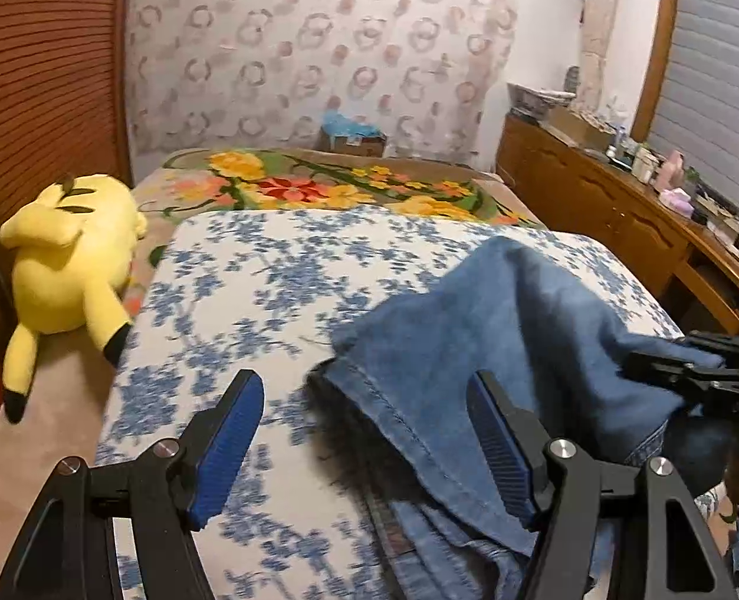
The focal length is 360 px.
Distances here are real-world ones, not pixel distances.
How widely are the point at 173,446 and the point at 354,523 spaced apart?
0.510 ft

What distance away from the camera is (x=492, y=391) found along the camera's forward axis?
0.340 feet

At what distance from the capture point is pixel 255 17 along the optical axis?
1432 millimetres

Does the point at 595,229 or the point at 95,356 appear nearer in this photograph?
the point at 95,356

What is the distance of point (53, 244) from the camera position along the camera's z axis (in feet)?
1.19

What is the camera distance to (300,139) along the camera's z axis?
1956 millimetres

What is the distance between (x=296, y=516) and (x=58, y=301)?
1.527 feet

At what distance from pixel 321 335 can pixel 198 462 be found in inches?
9.09

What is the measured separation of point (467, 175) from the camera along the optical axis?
1.55 metres

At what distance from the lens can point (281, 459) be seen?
0.693 feet

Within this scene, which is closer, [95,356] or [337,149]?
[95,356]

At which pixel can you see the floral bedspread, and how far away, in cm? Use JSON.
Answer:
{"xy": [255, 291], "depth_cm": 32.6}

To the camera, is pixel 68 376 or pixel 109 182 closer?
pixel 68 376

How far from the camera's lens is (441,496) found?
0.605 ft

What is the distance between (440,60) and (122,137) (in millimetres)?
1746

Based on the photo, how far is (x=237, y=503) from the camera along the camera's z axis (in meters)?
0.18

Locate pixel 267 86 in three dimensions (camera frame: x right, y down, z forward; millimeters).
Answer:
(-563, -1175, 1712)

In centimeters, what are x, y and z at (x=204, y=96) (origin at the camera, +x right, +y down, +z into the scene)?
(-91.6, -112.7, 164.8)
